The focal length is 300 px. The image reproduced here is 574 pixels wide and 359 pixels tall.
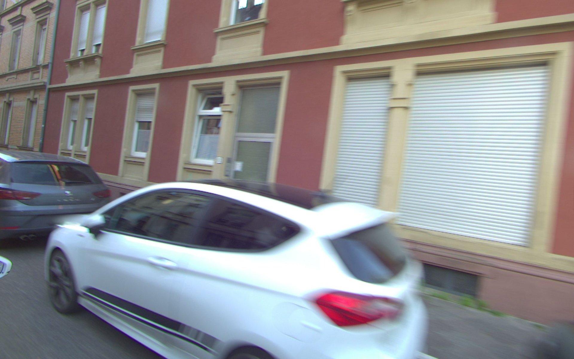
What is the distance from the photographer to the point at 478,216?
4589mm

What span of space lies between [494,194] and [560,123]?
119cm

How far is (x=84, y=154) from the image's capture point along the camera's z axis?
34.5ft

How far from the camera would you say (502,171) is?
14.6 ft

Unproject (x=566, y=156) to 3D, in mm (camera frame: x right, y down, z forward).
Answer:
(3719, -403, 3944)

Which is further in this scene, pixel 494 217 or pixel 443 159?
pixel 443 159

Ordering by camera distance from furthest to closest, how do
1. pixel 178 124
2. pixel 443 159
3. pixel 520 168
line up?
pixel 178 124
pixel 443 159
pixel 520 168

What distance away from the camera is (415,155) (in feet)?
16.7

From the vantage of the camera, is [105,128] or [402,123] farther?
[105,128]

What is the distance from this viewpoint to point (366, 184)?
18.0ft

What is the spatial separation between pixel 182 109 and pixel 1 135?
13.7 m

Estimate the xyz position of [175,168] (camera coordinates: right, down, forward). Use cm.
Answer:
(-305, -49, 798)

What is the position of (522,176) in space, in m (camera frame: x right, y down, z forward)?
(3.43, -0.16, 4.32)

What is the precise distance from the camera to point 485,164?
180 inches

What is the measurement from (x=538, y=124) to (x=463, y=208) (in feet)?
5.02

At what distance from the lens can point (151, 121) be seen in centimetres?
863

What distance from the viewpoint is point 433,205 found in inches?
194

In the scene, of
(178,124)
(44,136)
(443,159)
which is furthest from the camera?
(44,136)

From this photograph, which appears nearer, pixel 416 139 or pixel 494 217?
pixel 494 217

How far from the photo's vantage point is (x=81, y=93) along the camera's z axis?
35.7 feet

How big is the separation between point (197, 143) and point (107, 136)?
3962 mm

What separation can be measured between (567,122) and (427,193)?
77.3 inches

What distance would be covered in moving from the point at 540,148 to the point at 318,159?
3408 millimetres
